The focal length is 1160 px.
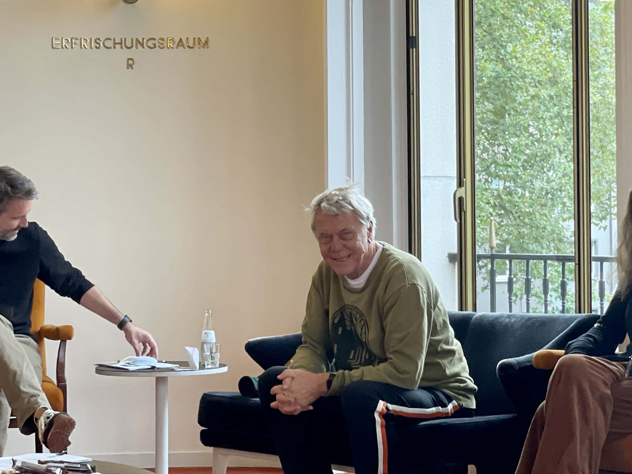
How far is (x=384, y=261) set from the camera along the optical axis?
4015 mm

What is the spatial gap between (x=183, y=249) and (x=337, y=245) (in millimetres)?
1758

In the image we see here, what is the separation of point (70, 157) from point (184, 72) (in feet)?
2.20

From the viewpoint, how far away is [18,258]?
4.80 metres

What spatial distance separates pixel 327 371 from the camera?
13.9 ft

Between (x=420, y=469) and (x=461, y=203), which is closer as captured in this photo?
(x=420, y=469)

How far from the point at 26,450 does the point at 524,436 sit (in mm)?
2666

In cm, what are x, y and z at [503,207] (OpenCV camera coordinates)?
(83, -13, 510)

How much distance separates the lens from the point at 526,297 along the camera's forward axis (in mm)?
4997

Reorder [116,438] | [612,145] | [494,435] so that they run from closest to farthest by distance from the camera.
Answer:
[494,435] → [612,145] → [116,438]

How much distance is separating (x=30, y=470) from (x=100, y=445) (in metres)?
2.68

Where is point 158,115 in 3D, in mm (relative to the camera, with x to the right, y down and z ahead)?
(-752, -584, 5586)

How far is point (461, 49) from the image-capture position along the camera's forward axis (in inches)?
206

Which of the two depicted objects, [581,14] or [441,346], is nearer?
[441,346]

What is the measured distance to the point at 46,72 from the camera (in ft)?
18.1

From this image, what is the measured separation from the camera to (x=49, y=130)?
18.1 ft

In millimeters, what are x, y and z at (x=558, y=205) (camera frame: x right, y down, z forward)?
(1020, -133, 4849)

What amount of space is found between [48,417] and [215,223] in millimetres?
2083

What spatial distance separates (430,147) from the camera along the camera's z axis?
5441 millimetres

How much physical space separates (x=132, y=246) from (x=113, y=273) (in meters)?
0.15

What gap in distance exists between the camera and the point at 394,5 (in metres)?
5.50

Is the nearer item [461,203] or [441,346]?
[441,346]

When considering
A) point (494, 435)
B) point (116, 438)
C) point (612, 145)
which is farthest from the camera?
point (116, 438)
